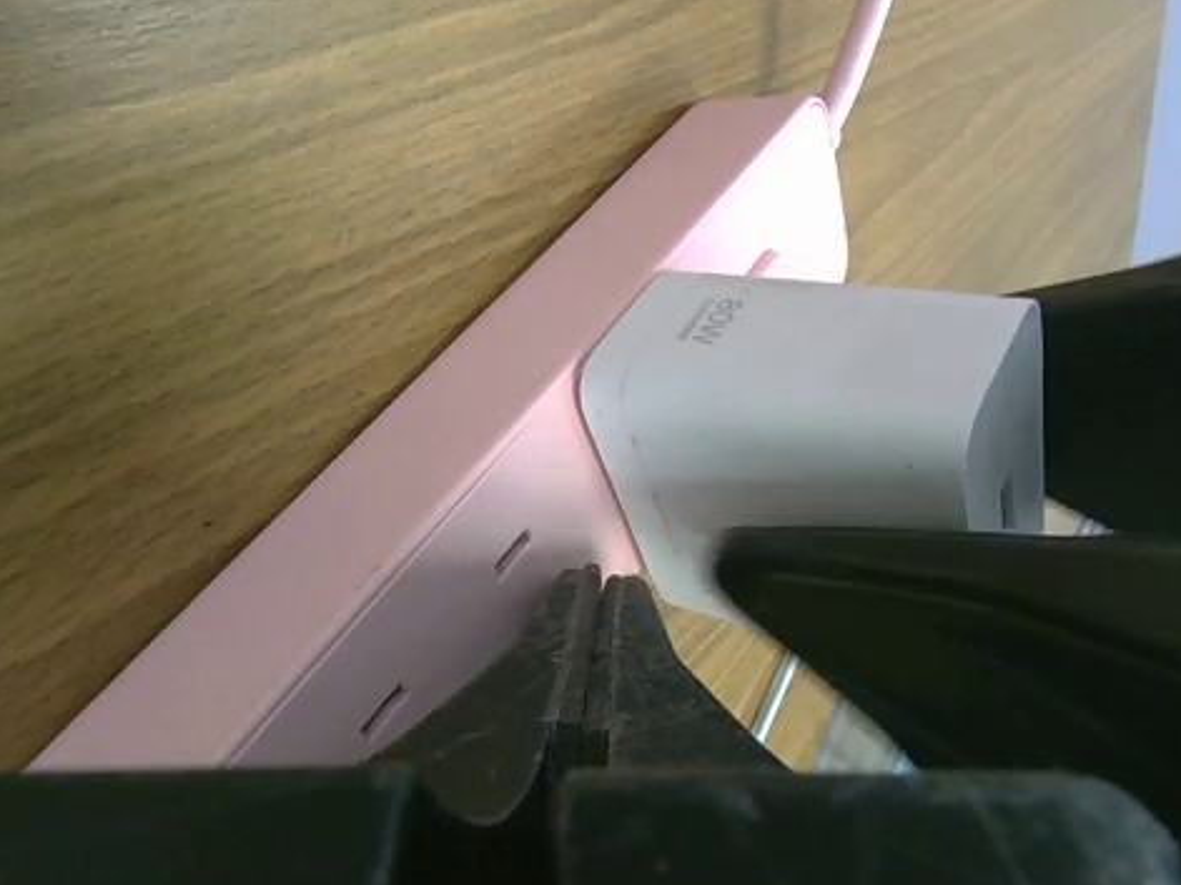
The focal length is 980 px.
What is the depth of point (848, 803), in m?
0.03
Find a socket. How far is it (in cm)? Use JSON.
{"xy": [417, 555], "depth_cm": 12.1}
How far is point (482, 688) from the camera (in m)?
0.10
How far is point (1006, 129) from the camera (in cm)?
35.8
